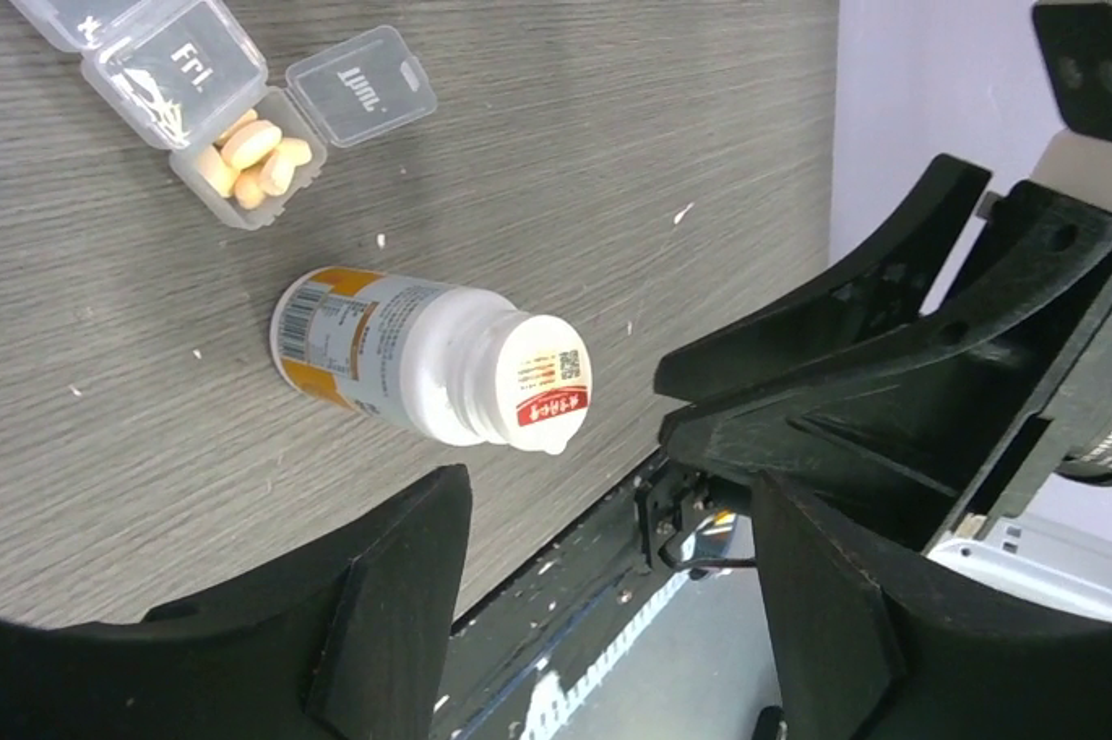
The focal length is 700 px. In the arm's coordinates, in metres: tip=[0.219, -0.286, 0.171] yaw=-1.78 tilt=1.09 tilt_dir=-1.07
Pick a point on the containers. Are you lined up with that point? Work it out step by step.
Containers: at (176, 65)
Where the gripper would land if lowered straight down: (225, 379)
Error right in the image ≈ -0.015 m
Error up in the image ≈ 0.093 m
Image right, in the arm's axes = (cos(yaw), sin(yaw)) = (cos(-1.78), sin(-1.78)) = (-0.208, -0.978)
Image up, in the arm's axes = (-sin(yaw), cos(yaw)) = (0.978, -0.208)
Move = error right × image right + error up × image up = -0.015 × (-0.208, -0.978) + 0.093 × (0.978, -0.208) = (0.094, -0.005) m
New position = tip + move = (0.219, -0.286) + (0.094, -0.005) = (0.313, -0.291) m
Distance to move = √(0.094² + (-0.005)²) = 0.094 m
Lined up (within 0.02 m)? 0.094 ≥ 0.02, so no
